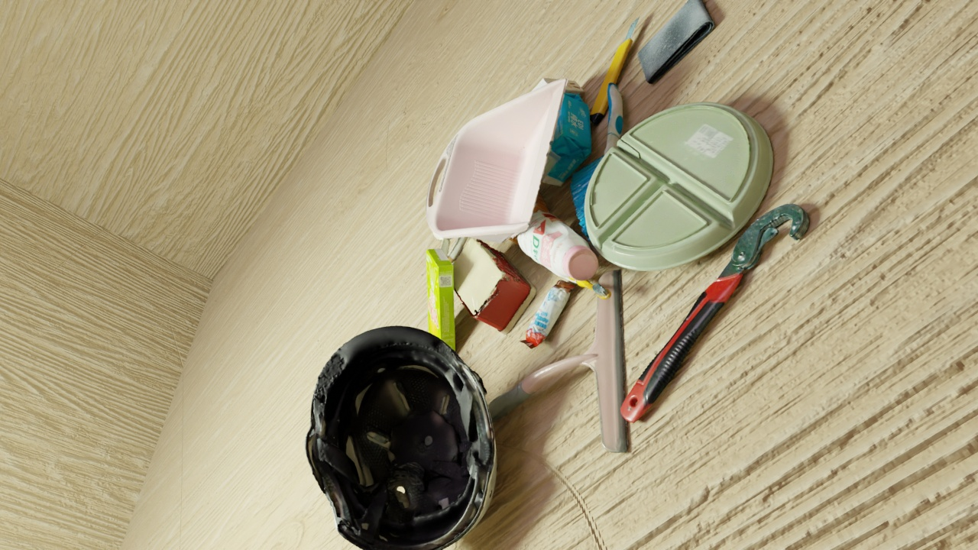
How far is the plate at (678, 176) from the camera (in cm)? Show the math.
Opposite edges: (587, 188), (768, 188)
Physical size across the line of sight ≈ 21.0 cm
Size in pixels = 768 - 587 = 181 px
Focal length ≈ 700 px
Distance = focal length * physical size / size in pixels = 700 * 21.0 / 181 = 81.2 cm
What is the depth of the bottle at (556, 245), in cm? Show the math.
Opposite edges: (528, 226), (594, 275)
Physical size across the line of sight ≈ 10.7 cm
Size in pixels = sqrt((594 - 528)^2 + (275 - 226)^2) = 82 px
Distance = focal length * physical size / size in pixels = 700 * 10.7 / 82 = 91.3 cm
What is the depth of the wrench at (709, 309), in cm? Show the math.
Opposite edges: (802, 207), (620, 411)
Physical size across the line of sight ≈ 27.7 cm
Size in pixels = sqrt((802 - 620)^2 + (411 - 207)^2) = 273 px
Distance = focal length * physical size / size in pixels = 700 * 27.7 / 273 = 71.0 cm
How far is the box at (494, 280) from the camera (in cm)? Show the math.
Opposite edges: (453, 261), (524, 310)
Physical size across the line of sight ≈ 13.1 cm
Size in pixels = sqrt((524 - 453)^2 + (310 - 261)^2) = 86 px
Distance = focal length * physical size / size in pixels = 700 * 13.1 / 86 = 106.6 cm
